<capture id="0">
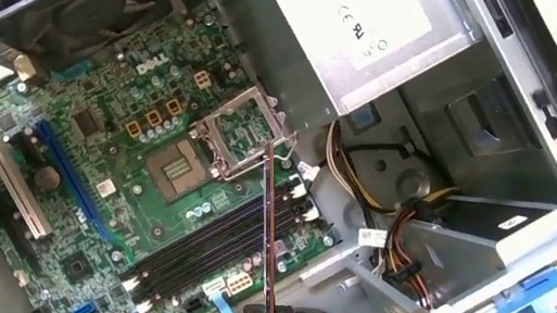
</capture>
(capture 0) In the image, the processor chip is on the left.
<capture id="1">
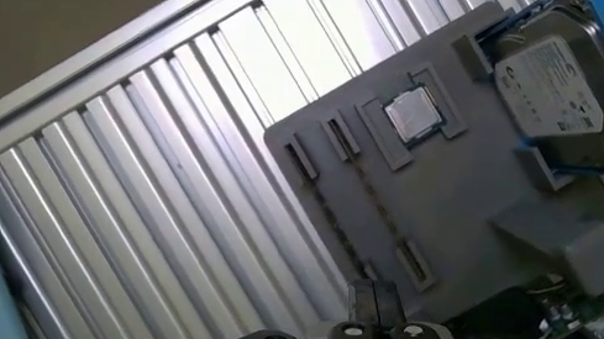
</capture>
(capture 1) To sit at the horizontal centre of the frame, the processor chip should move left.
